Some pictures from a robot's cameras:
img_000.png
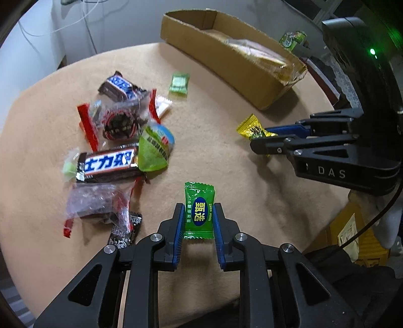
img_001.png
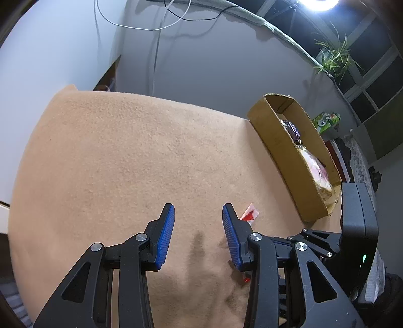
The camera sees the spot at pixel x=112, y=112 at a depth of 19 cm.
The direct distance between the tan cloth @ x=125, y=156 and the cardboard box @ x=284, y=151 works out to 25 cm.
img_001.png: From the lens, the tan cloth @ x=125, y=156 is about 18 cm away.
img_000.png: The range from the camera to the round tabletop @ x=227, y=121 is 19 cm.
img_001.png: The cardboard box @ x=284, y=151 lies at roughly 24 cm from the camera.
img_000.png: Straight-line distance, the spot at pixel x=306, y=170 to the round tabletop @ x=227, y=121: 12 cm.
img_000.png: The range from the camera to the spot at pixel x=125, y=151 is 13 cm.
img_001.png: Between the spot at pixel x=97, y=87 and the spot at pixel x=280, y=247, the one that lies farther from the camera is the spot at pixel x=97, y=87.
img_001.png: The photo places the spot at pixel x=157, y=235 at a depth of 8 cm.
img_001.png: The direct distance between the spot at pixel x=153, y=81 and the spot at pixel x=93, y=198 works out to 63 cm.
